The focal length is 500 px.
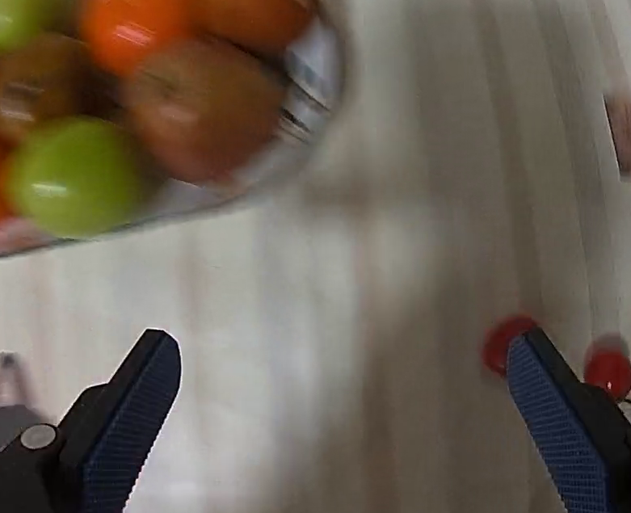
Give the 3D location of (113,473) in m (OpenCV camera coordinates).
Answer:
(-0.037, 0.040, 0.079)

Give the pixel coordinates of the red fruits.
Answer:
(499, 341)

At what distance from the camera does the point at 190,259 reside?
0.789 ft

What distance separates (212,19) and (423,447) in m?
0.218

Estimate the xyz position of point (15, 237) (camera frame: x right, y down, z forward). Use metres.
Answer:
(-0.156, -0.006, 0.225)

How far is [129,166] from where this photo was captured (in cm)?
19.3

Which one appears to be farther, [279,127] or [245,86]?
[279,127]

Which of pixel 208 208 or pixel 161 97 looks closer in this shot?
pixel 161 97

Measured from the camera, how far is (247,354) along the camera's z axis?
234mm

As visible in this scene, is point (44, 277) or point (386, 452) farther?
point (44, 277)

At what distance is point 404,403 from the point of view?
226mm

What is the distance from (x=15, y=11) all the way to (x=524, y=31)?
10.90 inches

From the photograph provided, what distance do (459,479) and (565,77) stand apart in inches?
8.67

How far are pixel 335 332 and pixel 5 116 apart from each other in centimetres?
18.3

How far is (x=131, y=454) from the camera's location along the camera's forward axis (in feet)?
0.287

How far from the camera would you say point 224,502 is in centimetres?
22.7

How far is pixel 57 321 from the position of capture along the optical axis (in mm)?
243

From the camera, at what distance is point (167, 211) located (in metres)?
0.232
